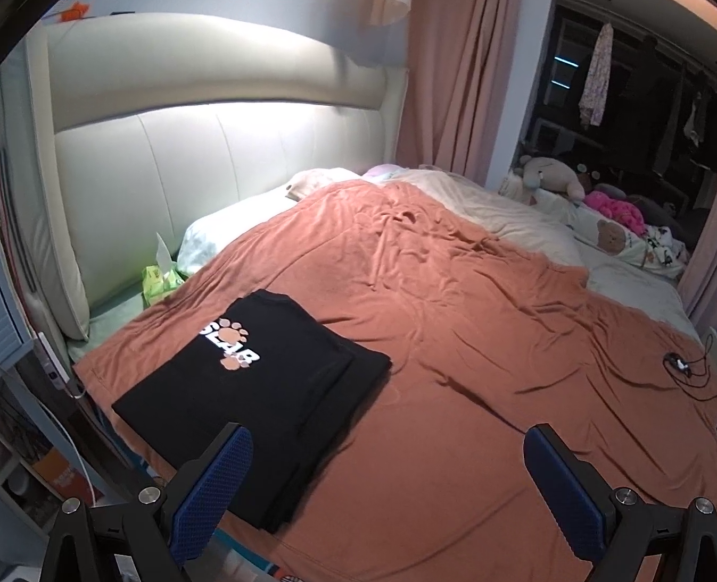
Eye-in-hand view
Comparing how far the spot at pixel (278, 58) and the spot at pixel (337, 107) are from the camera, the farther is the spot at pixel (337, 107).
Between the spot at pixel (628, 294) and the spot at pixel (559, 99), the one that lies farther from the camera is the spot at pixel (559, 99).
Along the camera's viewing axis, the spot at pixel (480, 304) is 754 millimeters out.
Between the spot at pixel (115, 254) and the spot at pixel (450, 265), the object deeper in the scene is the spot at pixel (450, 265).
